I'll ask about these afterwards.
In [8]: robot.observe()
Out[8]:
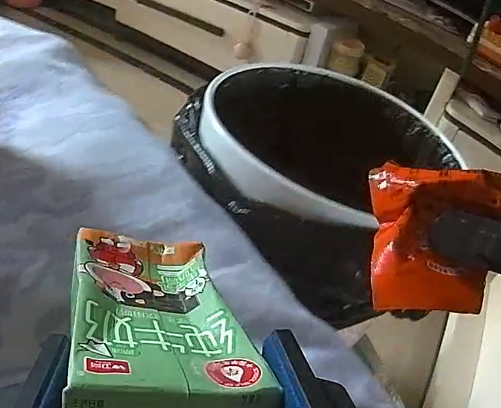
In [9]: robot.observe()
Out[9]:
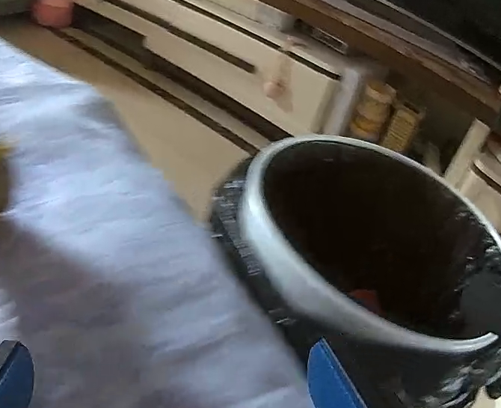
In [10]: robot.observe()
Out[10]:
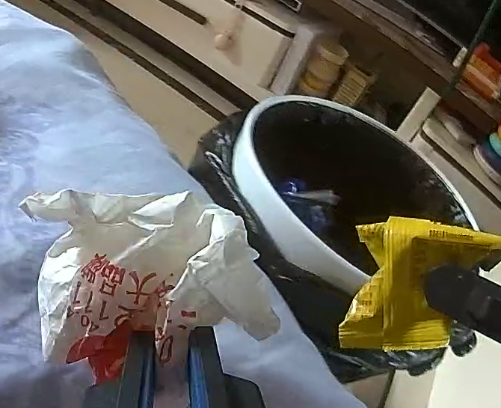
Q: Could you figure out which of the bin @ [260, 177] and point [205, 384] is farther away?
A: The bin @ [260, 177]
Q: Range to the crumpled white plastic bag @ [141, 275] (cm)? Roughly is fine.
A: Approximately 11 cm
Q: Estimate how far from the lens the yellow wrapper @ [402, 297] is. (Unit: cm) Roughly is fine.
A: Approximately 16 cm
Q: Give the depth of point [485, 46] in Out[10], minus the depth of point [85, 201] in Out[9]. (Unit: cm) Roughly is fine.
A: 82 cm
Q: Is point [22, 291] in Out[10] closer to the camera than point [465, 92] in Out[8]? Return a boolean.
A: True
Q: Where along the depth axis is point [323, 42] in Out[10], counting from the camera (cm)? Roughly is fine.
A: Approximately 118 cm
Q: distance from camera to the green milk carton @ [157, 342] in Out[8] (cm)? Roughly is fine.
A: Approximately 11 cm
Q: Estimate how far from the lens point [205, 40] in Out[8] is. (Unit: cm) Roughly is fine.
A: Approximately 134 cm
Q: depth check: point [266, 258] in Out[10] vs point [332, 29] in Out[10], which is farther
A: Point [332, 29] in Out[10]
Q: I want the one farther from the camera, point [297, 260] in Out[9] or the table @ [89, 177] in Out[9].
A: The table @ [89, 177] in Out[9]
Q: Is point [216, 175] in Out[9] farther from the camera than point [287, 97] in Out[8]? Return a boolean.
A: True
